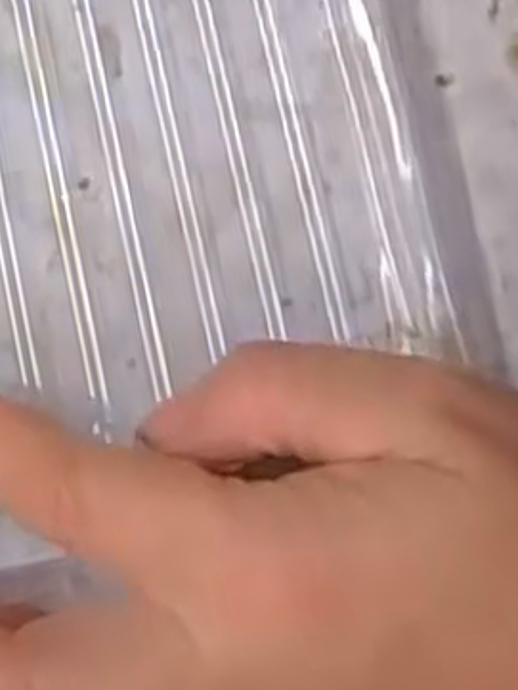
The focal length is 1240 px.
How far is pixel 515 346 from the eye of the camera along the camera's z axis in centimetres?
26.5

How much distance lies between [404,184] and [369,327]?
0.105 ft

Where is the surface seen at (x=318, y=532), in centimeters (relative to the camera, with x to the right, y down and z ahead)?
(0.9, 2.9, 20.4)

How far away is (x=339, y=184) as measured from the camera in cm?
26.6

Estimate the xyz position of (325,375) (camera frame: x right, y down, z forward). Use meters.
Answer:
(0.011, 0.005, 0.221)

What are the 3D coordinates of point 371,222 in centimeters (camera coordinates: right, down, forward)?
(2.4, -2.6, 26.6)

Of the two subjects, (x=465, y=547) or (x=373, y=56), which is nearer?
(x=465, y=547)

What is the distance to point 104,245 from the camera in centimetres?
25.9

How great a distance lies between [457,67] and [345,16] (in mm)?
27

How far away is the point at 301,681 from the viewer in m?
0.205

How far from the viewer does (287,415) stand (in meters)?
0.218

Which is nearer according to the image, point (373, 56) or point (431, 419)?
point (431, 419)

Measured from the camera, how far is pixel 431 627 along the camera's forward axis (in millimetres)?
205

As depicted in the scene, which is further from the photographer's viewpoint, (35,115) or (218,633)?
(35,115)

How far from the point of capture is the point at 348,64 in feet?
0.886

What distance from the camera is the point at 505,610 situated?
0.672 ft

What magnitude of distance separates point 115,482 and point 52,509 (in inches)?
0.49

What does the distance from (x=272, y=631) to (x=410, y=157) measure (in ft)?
0.366

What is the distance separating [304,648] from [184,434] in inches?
1.74

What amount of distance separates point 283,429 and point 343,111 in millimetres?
83

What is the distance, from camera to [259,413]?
0.721 ft
